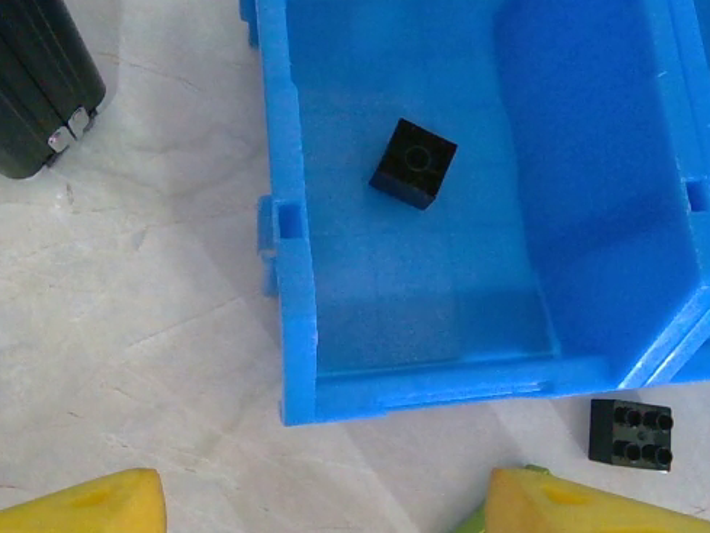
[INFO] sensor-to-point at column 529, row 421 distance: 29.4 centimeters
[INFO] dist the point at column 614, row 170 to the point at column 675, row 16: 5.8 centimeters
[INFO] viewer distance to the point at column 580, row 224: 26.3 centimeters
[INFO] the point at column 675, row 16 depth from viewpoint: 21.9 centimeters
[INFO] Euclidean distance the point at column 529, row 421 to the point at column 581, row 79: 16.6 centimeters
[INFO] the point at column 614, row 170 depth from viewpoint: 23.8 centimeters
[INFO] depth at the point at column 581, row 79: 25.8 centimeters
